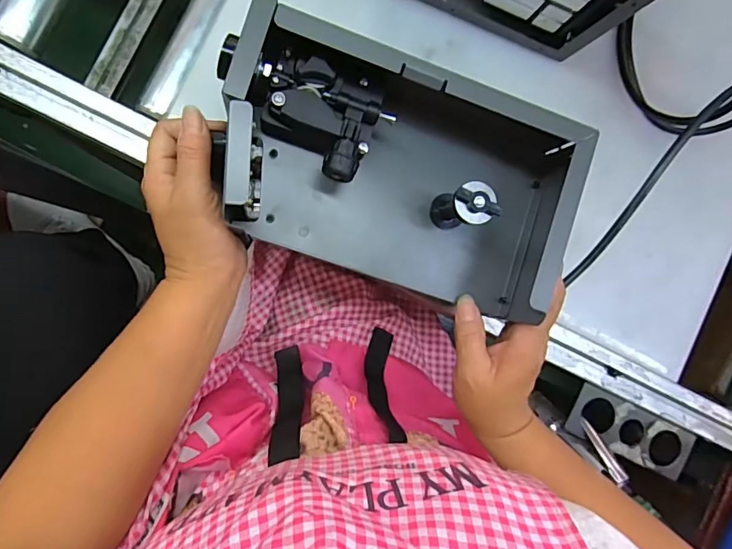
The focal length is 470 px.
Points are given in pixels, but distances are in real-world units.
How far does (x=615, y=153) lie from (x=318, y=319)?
357 millimetres

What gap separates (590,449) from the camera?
517 millimetres

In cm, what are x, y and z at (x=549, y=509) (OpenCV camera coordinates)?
(9.4, 12.1, 25.6)

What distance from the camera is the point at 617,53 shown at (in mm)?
501

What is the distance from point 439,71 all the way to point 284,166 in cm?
13.1

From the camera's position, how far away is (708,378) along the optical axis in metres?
0.861

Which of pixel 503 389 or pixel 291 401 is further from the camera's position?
pixel 291 401

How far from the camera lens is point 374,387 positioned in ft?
1.519

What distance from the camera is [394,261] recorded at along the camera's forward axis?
15.11 inches

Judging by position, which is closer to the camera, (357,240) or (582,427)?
(357,240)

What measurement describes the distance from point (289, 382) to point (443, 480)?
0.204m

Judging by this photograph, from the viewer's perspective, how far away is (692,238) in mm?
526

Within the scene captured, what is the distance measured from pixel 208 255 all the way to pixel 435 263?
7.07 inches

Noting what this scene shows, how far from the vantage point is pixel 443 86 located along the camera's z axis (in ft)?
1.042

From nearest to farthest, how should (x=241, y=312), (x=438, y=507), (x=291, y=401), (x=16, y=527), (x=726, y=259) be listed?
1. (x=438, y=507)
2. (x=16, y=527)
3. (x=291, y=401)
4. (x=241, y=312)
5. (x=726, y=259)

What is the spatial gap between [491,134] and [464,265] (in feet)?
0.367

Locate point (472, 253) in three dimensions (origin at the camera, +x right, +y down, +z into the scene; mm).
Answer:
(87, -18, 396)

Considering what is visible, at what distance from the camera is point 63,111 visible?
1.349ft

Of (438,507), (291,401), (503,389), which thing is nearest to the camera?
(438,507)

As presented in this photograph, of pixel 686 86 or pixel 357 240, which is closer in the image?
pixel 357 240

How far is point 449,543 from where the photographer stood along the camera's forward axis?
233mm

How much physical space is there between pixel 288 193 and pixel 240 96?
89 mm

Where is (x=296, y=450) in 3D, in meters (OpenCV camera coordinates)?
(-0.052, 0.130, 0.352)
